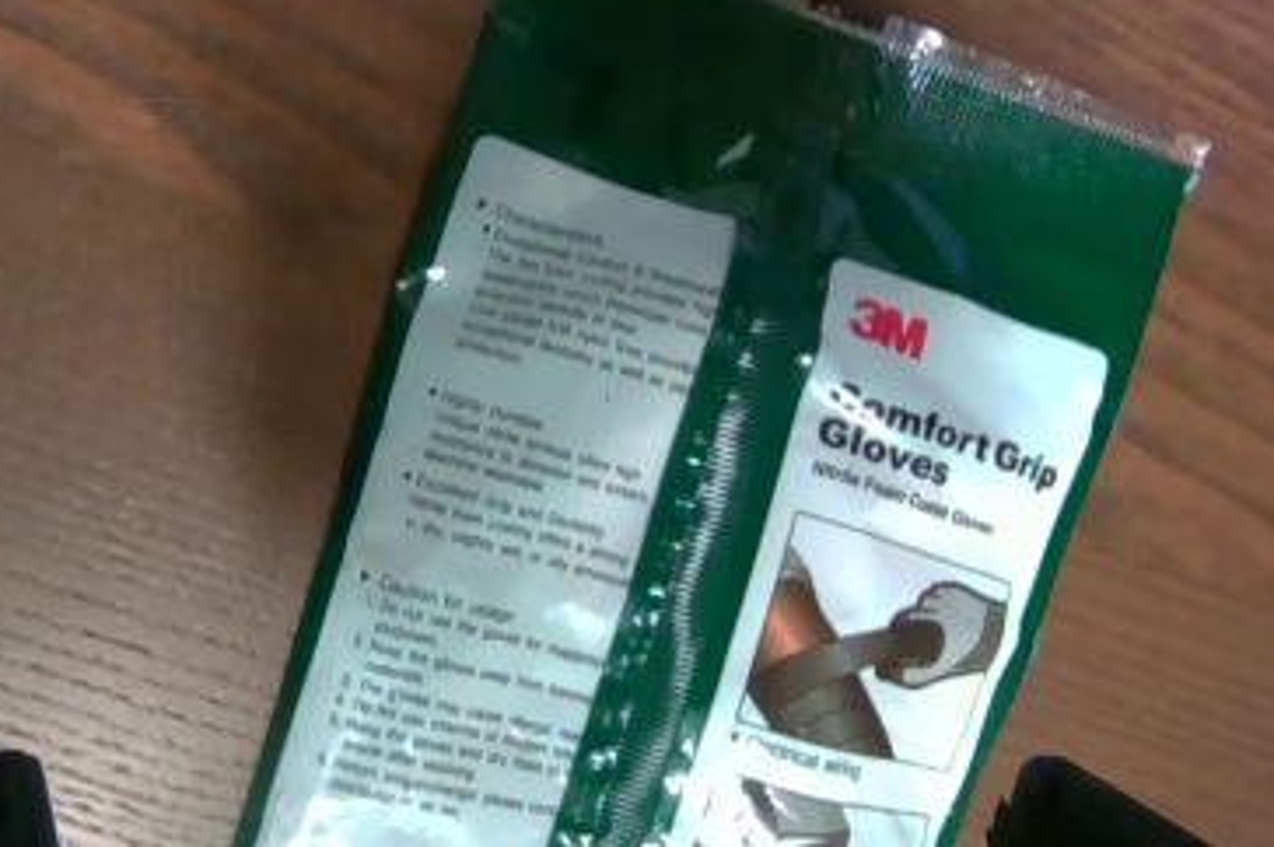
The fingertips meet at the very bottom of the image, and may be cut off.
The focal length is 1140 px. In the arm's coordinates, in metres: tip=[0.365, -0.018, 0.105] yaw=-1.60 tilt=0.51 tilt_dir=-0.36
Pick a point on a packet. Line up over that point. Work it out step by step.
Packet: at (792, 239)
Spot straight below the gripper: (402, 625)
Error right in the picture ~ 0.070 m
Error up in the picture ~ 0.070 m
Picture right, in the arm's axes = (cos(yaw), sin(yaw)) = (cos(-1.60), sin(-1.60)) = (-0.029, -1.000)
Picture up, in the arm's axes = (-sin(yaw), cos(yaw)) = (1.000, -0.029)
Move = error right * picture right + error up * picture up = 0.070 * (-0.029, -1.000) + 0.070 * (1.000, -0.029) = (0.068, -0.072) m
Target = tip + move = (0.365, -0.018) + (0.068, -0.072) = (0.433, -0.090) m
Distance to move = sqrt(0.068**2 + (-0.072)**2) = 0.099 m
Lined up already (within 0.02 m)? 0.099 >= 0.02, so no
